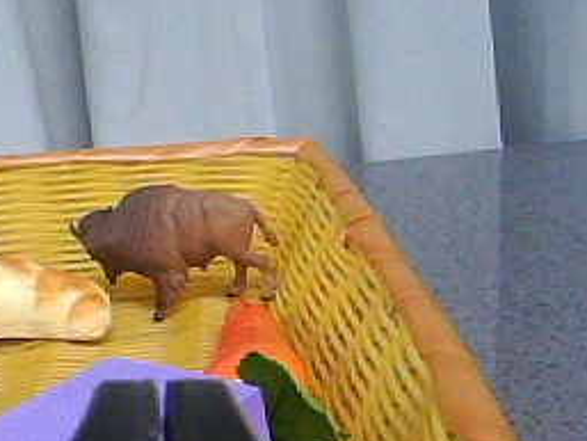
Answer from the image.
1. Compute the norm of the vector from the surface at 423,243 to the surface at 291,362. Give it in cm.
26.0 centimetres
2. Is the surface at 350,195 or is the surface at 46,227 the farther one from the camera?
The surface at 46,227 lies farther out.
3. depth check: the surface at 122,243 beyond the surface at 291,362? (Y/N)
Y
4. How far from the camera would you say the surface at 373,291 is? Give it in cm.
Maybe 33.7 centimetres.
5. Farther one, the surface at 423,243 or the surface at 108,126?
The surface at 108,126 lies farther out.
